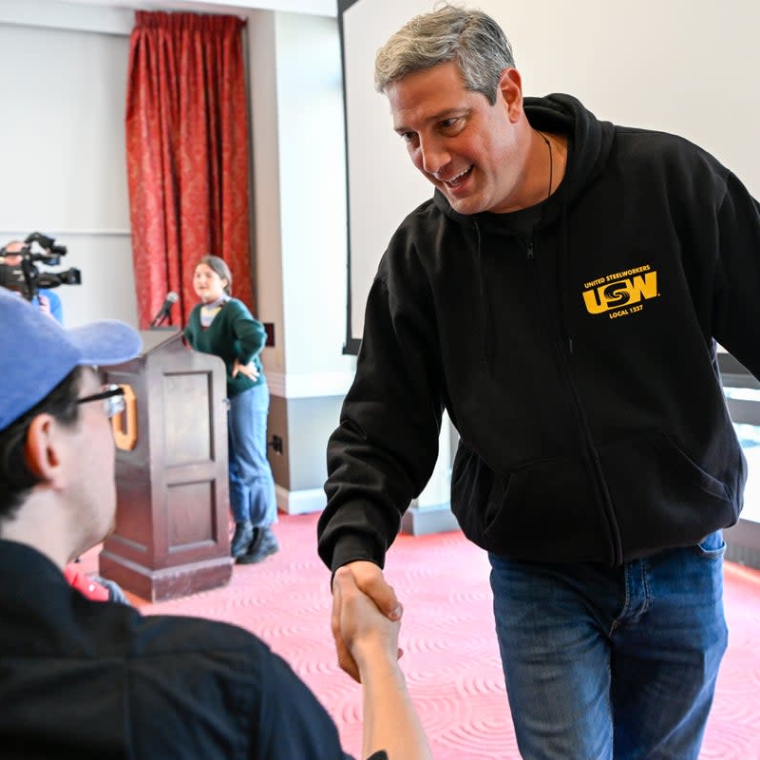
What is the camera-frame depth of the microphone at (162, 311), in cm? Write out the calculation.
Opposite edges: (173, 291), (152, 328)
Actual span across the line of sight ≈ 19.3 cm
Span in the image = sqrt((173 - 152)^2 + (328 - 291)^2) = 43 px
Focal length ≈ 910 px
Distance from the camera = focal length * actual span / span in the image = 910 * 19.3 / 43 = 408.4 cm
